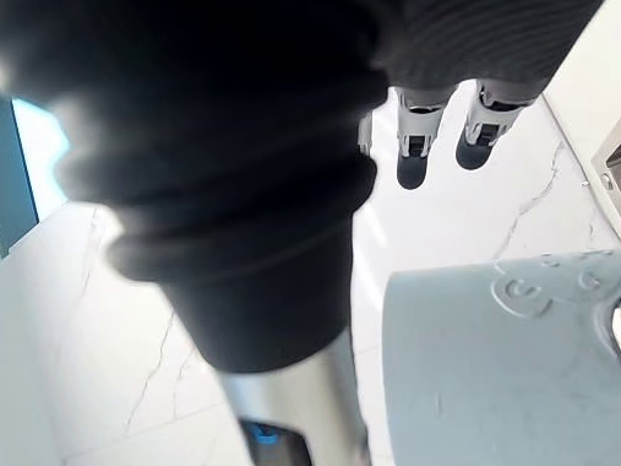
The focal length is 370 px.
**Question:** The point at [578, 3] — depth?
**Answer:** Somewhere near 6.3 centimeters.

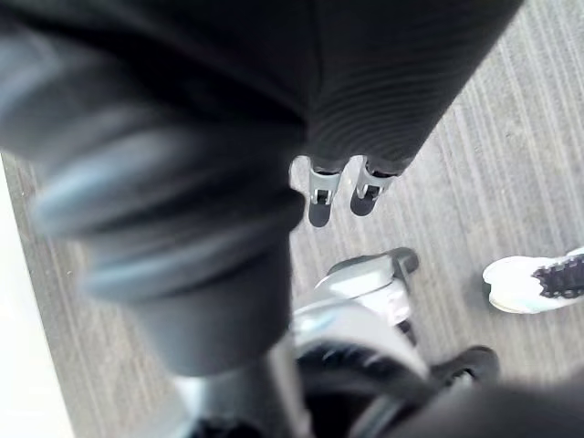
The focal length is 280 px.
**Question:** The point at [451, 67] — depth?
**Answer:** Somewhere near 6.2 centimeters.

